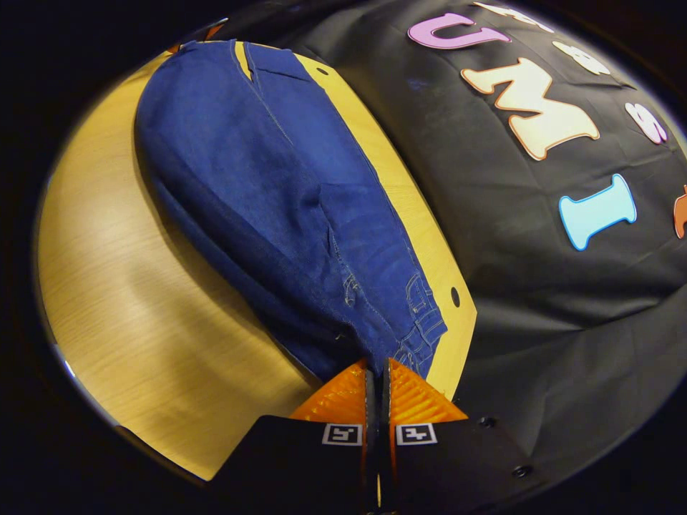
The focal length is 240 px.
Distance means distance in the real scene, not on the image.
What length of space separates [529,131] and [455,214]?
13.30 inches

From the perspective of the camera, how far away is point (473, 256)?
1.858ft

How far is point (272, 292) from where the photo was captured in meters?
0.14

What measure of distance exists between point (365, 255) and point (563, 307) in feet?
2.14

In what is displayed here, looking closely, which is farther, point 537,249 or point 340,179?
point 537,249

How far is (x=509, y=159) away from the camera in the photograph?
394mm

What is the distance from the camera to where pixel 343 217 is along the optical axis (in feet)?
0.94

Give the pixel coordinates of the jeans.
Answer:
(265, 179)

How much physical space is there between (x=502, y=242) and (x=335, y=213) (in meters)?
0.48

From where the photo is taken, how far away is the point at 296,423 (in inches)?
2.50

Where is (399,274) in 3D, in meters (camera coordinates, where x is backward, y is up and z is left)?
(-0.333, -0.029, -0.083)

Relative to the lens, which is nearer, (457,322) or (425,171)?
(457,322)

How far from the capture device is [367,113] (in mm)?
531

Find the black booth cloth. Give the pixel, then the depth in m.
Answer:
(566, 285), 0.405 m

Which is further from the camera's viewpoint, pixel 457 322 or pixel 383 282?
pixel 457 322

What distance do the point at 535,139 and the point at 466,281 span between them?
0.51 metres

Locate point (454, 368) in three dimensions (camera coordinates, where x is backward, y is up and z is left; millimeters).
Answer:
(-364, -253, -212)

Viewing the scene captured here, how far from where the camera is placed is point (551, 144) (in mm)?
300

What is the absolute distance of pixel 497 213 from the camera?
1.558 feet
